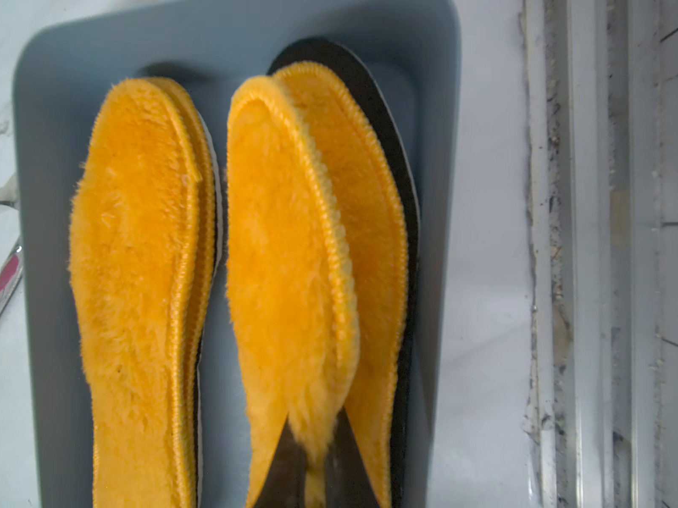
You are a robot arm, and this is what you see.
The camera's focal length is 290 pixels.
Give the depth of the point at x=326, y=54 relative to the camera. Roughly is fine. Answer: 11 centimeters, roughly.
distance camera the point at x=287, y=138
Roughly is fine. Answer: I'd say 9 centimeters.
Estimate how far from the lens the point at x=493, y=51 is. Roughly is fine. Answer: The camera is 12 centimeters from the point at x=493, y=51.
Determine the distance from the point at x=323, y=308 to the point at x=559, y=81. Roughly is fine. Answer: Looks like 13 centimeters.
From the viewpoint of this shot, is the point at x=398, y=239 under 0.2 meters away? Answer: Yes.
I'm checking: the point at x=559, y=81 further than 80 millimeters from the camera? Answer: Yes.
